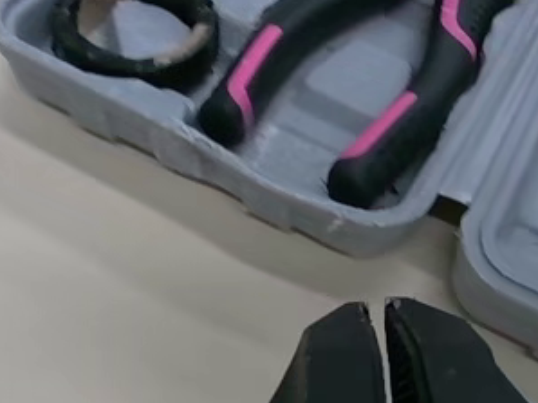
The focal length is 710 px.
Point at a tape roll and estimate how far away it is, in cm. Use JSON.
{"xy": [87, 2], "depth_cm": 18.9}
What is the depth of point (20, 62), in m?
0.170
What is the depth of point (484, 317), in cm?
15.8
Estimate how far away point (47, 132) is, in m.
0.177
